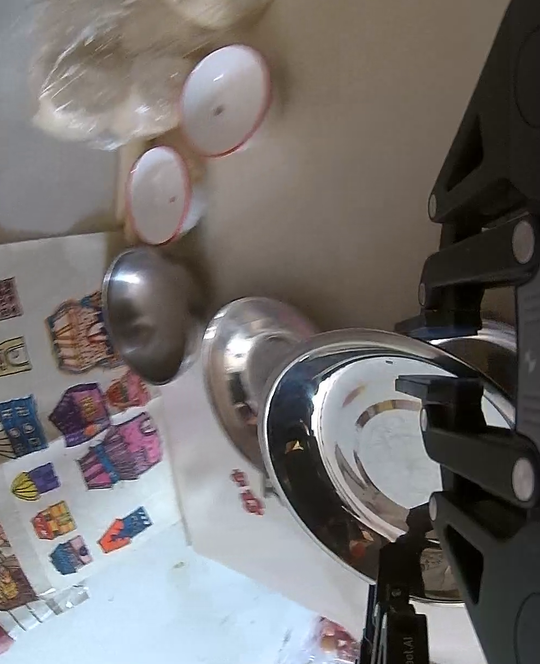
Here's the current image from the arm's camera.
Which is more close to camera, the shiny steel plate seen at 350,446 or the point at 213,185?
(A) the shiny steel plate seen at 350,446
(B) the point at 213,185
A
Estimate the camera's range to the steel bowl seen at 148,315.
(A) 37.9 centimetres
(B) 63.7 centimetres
A
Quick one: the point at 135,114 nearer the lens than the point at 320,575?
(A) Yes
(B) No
A
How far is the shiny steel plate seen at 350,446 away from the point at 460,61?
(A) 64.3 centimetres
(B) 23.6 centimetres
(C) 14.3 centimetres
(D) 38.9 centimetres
B
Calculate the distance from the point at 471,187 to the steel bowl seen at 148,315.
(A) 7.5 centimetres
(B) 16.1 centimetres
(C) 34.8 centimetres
C
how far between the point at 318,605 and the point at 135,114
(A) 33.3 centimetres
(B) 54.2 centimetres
B
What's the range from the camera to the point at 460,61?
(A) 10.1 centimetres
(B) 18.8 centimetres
B
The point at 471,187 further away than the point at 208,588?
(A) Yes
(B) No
B
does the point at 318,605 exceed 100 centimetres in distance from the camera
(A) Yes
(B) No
B
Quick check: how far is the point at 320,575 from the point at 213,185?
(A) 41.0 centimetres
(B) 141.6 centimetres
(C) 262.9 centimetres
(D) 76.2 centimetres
A
